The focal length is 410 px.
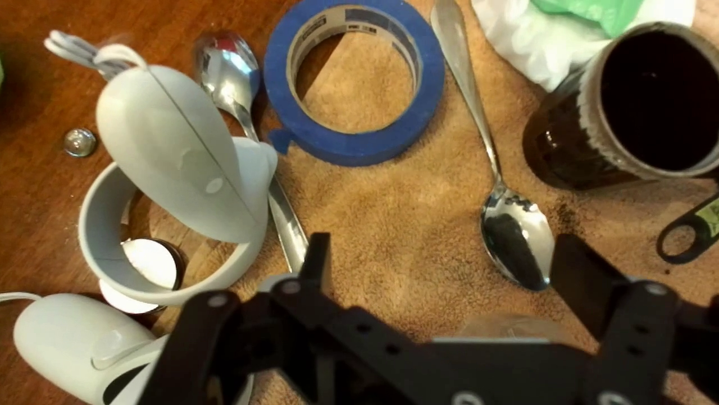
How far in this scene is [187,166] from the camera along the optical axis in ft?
0.51

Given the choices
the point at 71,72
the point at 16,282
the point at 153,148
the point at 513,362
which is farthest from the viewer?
the point at 71,72

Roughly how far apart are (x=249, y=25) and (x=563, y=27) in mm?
202

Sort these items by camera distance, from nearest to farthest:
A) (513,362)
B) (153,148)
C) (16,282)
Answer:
(513,362), (153,148), (16,282)

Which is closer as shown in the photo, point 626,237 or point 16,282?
point 16,282

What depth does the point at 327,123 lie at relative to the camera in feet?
0.88

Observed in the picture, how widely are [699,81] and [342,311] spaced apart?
222 millimetres

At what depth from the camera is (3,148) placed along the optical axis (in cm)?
25.0

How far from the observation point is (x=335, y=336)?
0.289ft

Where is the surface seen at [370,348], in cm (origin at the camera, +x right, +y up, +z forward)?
(0.2, -3.0, 8.5)

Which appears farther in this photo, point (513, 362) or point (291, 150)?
point (291, 150)

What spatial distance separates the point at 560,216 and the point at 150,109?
244 millimetres

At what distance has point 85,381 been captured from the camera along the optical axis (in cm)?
20.5

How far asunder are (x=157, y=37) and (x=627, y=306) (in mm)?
294

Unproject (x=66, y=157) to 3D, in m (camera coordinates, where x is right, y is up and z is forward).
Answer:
(-0.182, 0.028, 0.252)

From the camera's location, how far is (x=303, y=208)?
10.13 inches

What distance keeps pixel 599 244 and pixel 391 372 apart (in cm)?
24.2

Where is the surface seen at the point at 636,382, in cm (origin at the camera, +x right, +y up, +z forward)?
(4.8, -3.2, 7.3)

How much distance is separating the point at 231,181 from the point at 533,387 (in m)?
0.15

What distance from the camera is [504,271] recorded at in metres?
0.25

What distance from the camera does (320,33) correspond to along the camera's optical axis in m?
0.27

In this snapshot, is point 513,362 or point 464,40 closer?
point 513,362

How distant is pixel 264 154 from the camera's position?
0.22 meters
